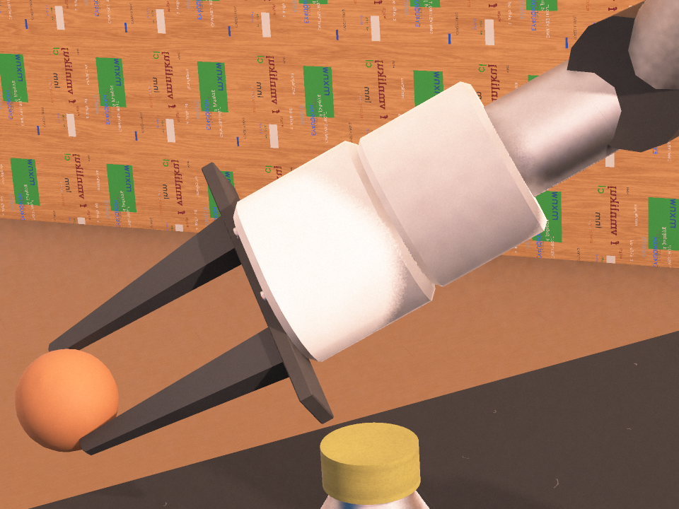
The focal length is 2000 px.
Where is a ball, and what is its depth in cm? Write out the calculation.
Position in the image: (65, 399)
Edges: (27, 433), (101, 363)
Size in the image = sqrt((101 - 27)^2 + (433 - 363)^2) = 102 px
Real size ≈ 4.2 cm
Depth = focal length * real size / size in the image = 2000 * 4.2 / 102 = 82.4 cm
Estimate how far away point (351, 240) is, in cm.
78.3
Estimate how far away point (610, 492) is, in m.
0.909
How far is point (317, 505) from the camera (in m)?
0.914
